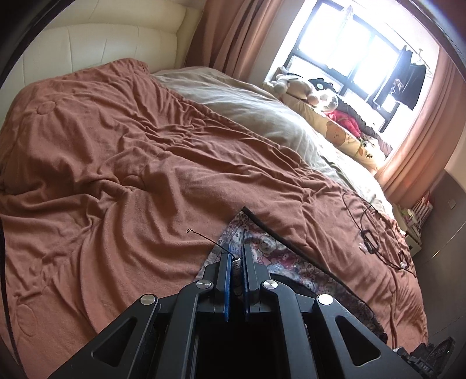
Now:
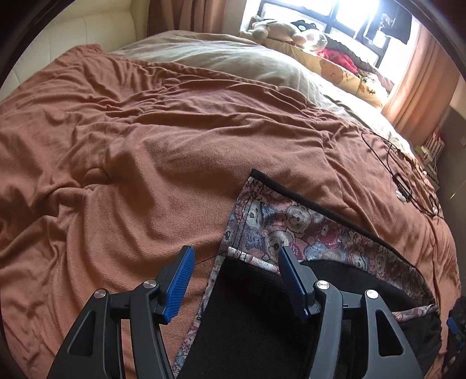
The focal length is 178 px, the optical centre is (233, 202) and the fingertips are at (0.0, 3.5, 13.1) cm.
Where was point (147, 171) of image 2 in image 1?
[175, 190]
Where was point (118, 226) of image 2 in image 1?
[147, 220]
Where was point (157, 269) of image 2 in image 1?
[170, 252]
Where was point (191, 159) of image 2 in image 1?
[205, 190]
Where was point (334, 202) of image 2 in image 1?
[297, 240]
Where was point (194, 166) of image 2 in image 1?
[207, 195]
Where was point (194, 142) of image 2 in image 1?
[209, 179]
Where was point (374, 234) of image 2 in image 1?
[326, 268]
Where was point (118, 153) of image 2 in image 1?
[156, 171]
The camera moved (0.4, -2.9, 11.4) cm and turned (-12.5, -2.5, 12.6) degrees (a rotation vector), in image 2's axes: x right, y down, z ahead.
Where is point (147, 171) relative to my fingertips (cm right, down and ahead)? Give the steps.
In image 1: (175, 190)
Lens distortion: too large to triangulate
Depth by eye: about 20.6 cm
Right of the camera: about -11.0 cm
Down from the camera: about -3.9 cm
Offset = (right, down, depth) - fingertips = (-11.0, -3.9, 20.6) - (0.0, 3.5, 13.1) = (-11.0, -7.4, 7.5) cm
Between the fingers? no
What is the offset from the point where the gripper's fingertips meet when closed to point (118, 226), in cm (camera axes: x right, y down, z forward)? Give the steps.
In image 1: (147, 220)
Lens distortion: too large to triangulate
Depth by eye: about 17.7 cm
Right of the camera: about -13.6 cm
Down from the camera: about 2.9 cm
Offset = (right, down, depth) - fingertips = (-13.6, 2.9, 17.7) - (0.0, 3.5, 13.1) = (-13.6, -0.6, 4.6) cm
Between the fingers? no
